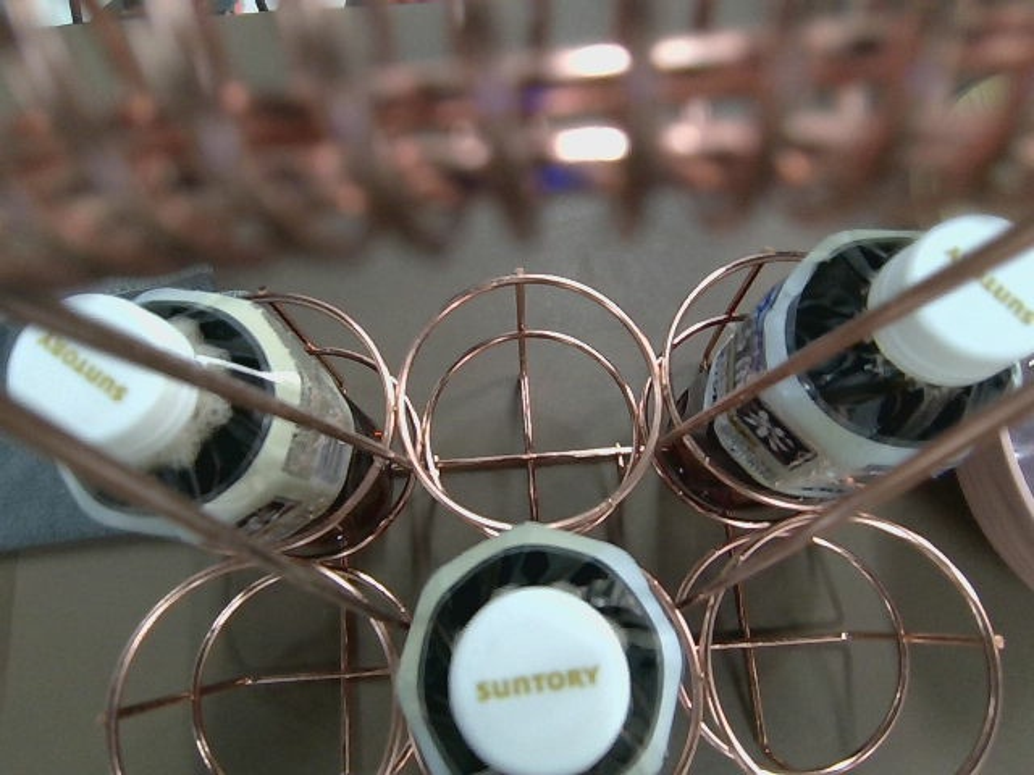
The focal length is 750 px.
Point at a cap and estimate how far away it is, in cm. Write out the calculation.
Position in the image: (540, 687)
Edges: (449, 680), (629, 680)
Size in pixels = 629 − 449 = 180 px
Physical size ≈ 3.0 cm
Distance from the camera = focal length × physical size ÷ size in pixels = 750 × 3.0 ÷ 180 = 12.5 cm
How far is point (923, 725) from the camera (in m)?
0.318
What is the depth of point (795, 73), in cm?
13.1
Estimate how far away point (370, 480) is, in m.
0.239
